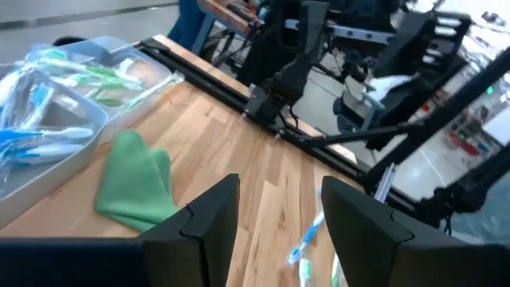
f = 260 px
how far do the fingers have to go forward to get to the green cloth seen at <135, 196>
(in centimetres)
The green cloth seen at <135, 196> is 21.7 centimetres ahead.
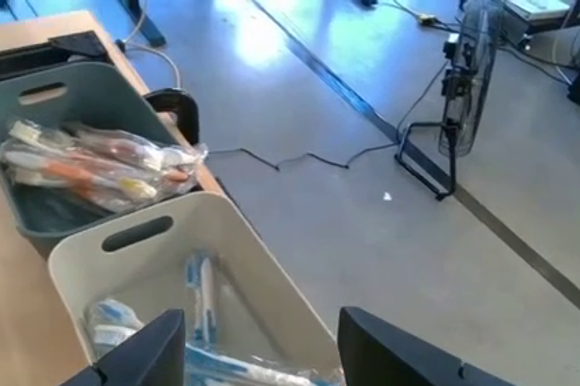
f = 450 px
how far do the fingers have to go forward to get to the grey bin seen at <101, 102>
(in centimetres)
The grey bin seen at <101, 102> is 37.5 centimetres ahead.
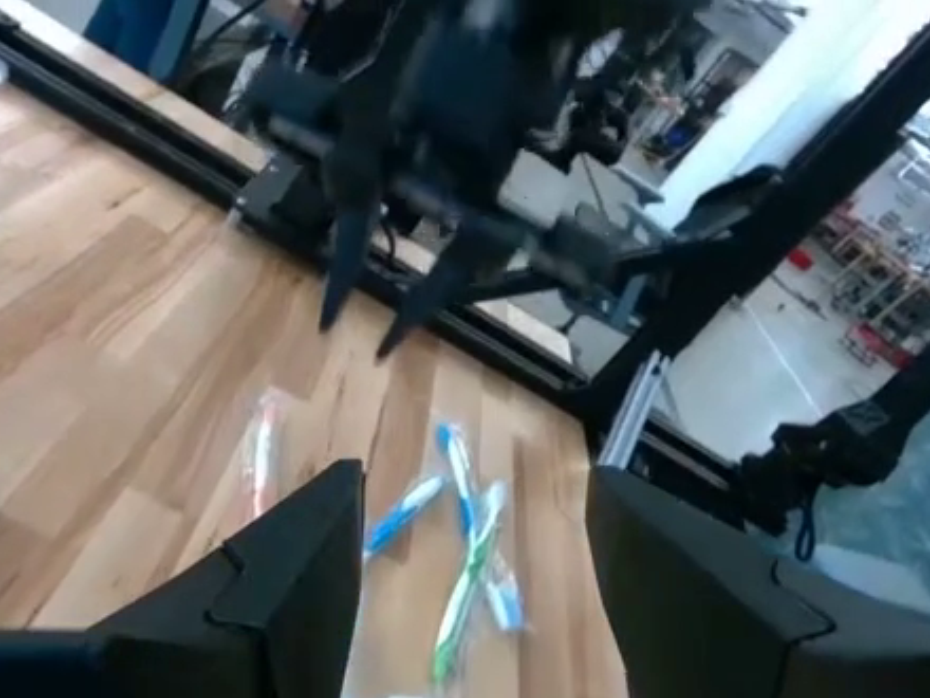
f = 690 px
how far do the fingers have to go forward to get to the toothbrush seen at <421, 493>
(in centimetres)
The toothbrush seen at <421, 493> is 33.9 centimetres ahead.
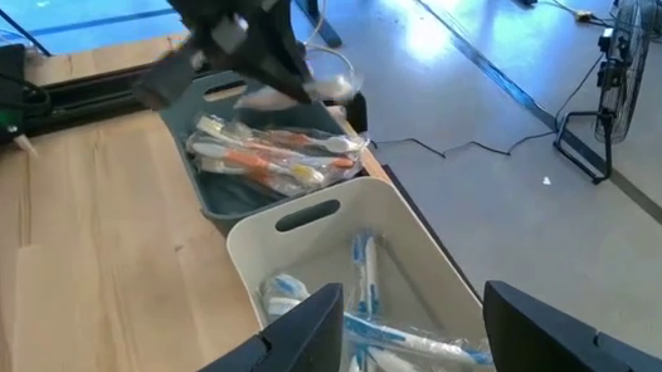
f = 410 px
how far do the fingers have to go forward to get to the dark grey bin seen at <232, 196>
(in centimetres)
The dark grey bin seen at <232, 196> is 31.0 centimetres ahead.
